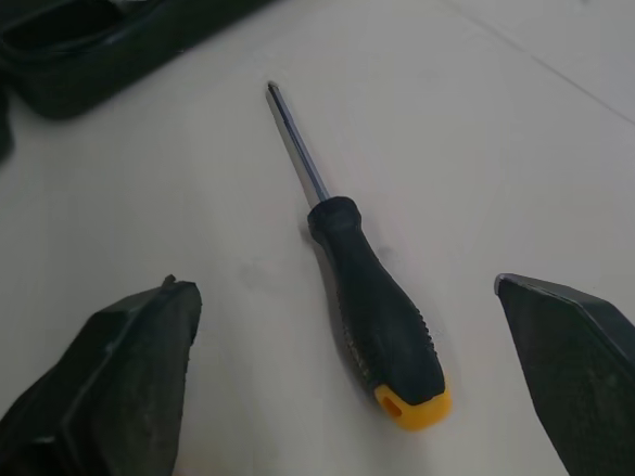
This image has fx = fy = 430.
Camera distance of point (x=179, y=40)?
roughly 18.6 cm
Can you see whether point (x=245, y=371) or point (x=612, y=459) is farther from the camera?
point (x=245, y=371)
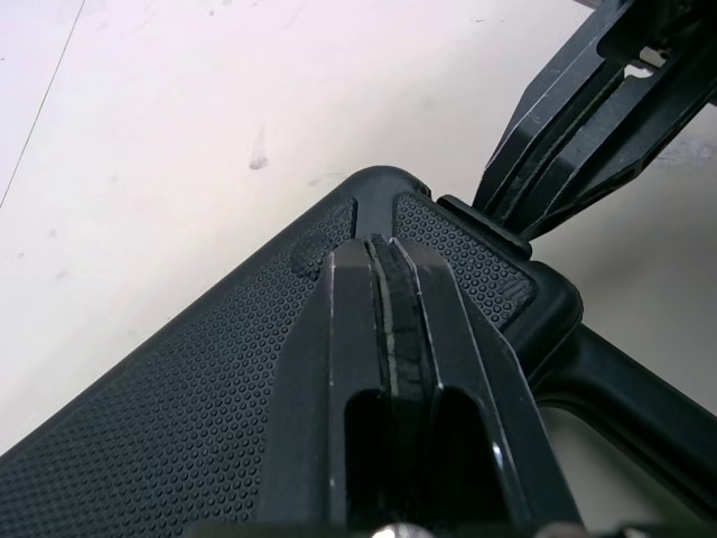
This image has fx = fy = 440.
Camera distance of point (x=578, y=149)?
roughly 11.1 cm
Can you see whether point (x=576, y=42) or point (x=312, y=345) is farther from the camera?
point (x=576, y=42)
